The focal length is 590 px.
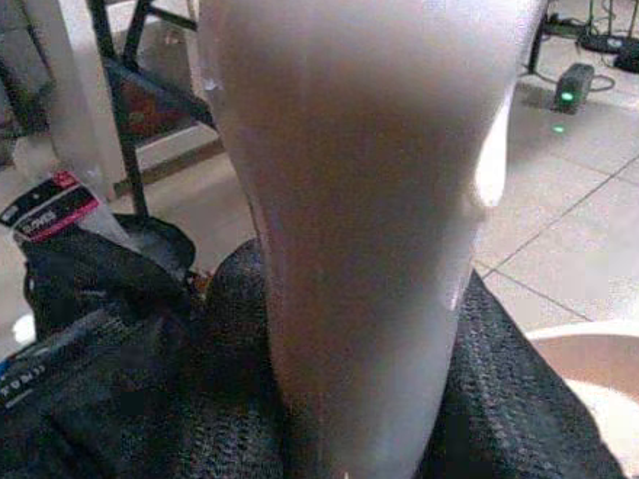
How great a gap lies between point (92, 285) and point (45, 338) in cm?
10.0

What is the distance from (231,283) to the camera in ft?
0.230

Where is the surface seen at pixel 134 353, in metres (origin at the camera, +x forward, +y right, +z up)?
(0.821, -0.259, -0.160)

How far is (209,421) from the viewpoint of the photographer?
57 millimetres

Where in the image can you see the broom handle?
(378, 142)

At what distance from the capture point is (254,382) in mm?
61

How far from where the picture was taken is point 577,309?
114.6 cm

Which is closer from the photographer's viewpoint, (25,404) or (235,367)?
(235,367)

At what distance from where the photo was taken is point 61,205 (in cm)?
87.9

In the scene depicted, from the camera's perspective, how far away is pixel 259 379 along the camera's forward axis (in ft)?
0.203

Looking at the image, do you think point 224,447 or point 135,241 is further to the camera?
point 135,241

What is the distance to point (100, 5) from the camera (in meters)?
0.982

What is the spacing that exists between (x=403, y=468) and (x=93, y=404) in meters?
0.767

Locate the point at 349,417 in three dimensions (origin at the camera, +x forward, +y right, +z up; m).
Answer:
(0.059, 0.003, -0.017)

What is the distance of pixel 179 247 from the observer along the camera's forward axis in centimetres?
107.9

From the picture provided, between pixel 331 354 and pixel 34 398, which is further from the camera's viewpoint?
pixel 34 398

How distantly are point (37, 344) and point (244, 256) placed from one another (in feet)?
2.687
